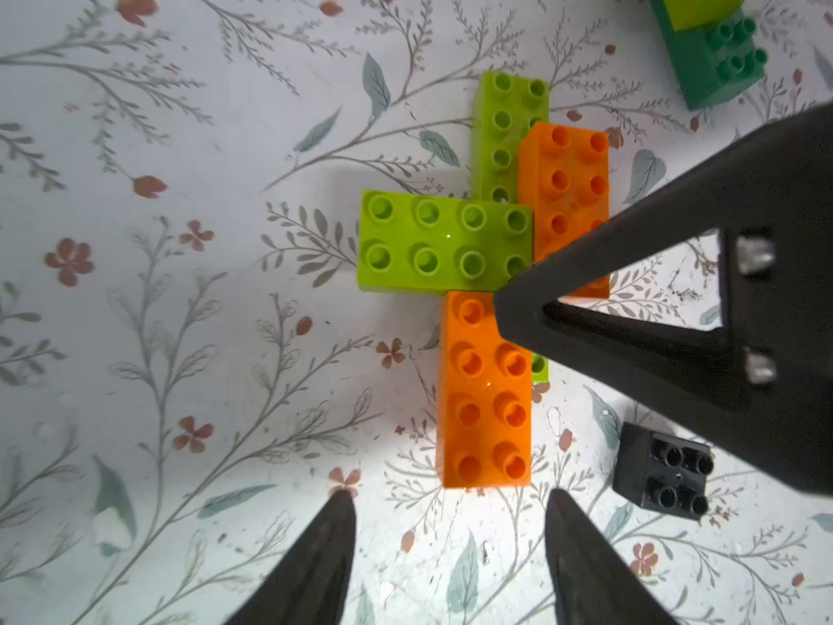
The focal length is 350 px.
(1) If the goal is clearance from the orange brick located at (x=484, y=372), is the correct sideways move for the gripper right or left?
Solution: left
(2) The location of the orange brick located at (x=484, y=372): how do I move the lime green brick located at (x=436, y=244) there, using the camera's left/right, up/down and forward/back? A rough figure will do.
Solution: right: 17 mm; down: 42 mm; back: 3 mm
